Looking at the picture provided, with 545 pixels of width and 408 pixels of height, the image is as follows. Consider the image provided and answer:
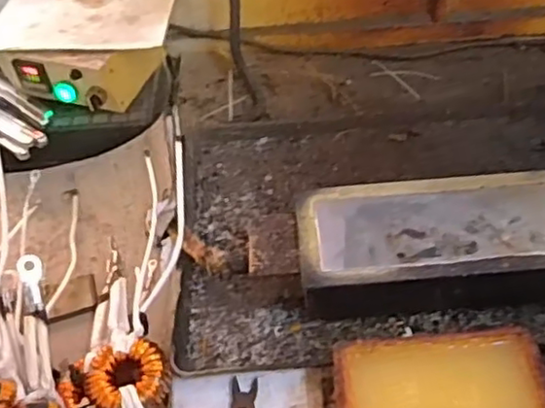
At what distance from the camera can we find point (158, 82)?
101.4cm

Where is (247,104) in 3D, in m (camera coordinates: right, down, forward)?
(-0.038, -0.160, 1.033)

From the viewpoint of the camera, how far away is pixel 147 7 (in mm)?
940

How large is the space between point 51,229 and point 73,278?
102 millimetres

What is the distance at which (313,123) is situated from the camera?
3.124 feet

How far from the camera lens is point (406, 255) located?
0.684 metres

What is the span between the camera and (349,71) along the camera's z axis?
108.7cm

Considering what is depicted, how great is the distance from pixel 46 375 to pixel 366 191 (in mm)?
401

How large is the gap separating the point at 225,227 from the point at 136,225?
12.8 centimetres

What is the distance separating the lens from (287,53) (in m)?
1.115

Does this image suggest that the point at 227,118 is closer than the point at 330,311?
No

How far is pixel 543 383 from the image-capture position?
594mm

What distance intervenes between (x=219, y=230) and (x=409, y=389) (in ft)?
1.100

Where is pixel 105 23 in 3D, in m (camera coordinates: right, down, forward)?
(-0.237, -0.257, 0.934)

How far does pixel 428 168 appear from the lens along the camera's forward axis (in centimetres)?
88.0

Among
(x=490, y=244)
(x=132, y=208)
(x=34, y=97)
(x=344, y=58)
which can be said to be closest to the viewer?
(x=490, y=244)

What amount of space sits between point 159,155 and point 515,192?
0.455m

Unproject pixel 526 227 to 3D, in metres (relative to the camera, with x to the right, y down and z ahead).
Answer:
(0.287, 0.027, 0.701)

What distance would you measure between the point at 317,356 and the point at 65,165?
1.617 feet

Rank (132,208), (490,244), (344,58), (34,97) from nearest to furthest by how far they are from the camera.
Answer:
(490,244), (132,208), (34,97), (344,58)

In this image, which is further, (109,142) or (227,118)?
(227,118)

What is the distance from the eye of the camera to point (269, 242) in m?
0.727

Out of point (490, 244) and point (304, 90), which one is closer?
point (490, 244)
